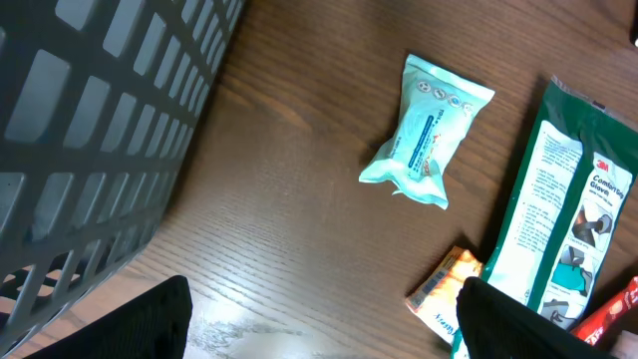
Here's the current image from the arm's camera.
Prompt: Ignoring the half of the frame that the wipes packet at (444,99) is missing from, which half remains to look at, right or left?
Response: Right

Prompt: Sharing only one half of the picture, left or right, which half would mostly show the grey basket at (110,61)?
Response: Left

